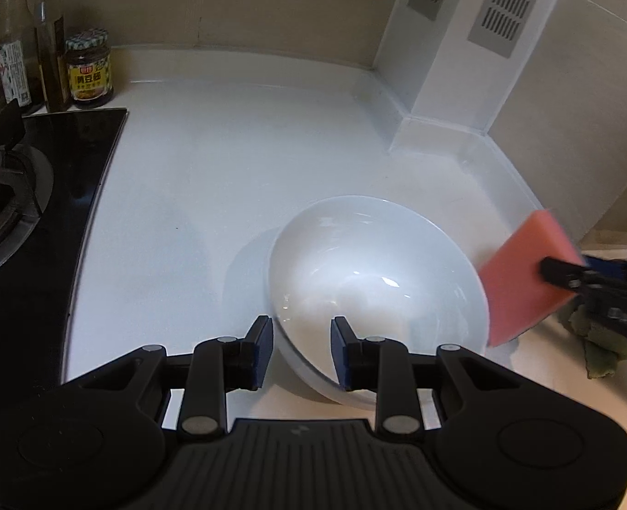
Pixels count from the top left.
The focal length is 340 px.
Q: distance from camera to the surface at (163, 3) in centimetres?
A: ~33.5 centimetres.
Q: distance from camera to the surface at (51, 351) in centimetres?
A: ~18.4 centimetres.
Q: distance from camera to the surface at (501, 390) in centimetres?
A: ~6.4 centimetres.
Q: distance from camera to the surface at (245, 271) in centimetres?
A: ~27.5 centimetres.
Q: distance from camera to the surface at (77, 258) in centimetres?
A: ~22.9 centimetres.
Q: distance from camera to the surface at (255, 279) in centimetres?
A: ~27.4 centimetres.
